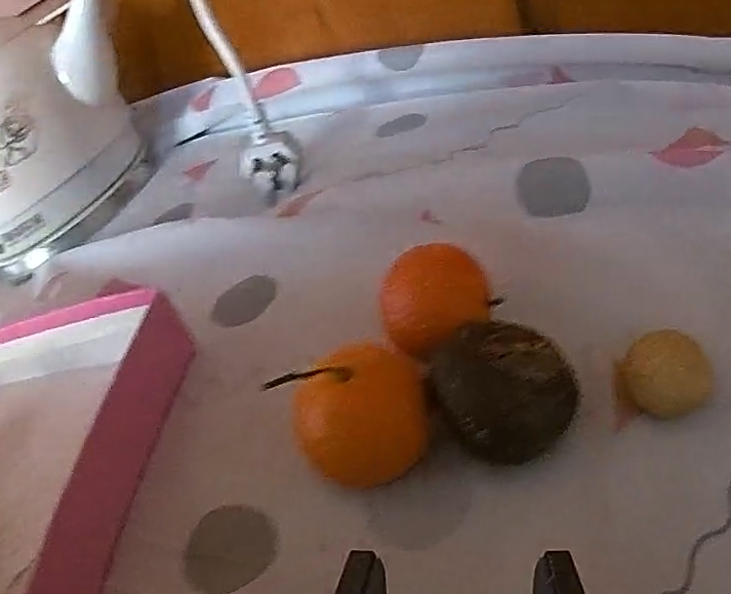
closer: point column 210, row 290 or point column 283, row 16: Point column 210, row 290.
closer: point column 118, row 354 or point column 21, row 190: Point column 118, row 354.
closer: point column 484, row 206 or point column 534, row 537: Point column 534, row 537.
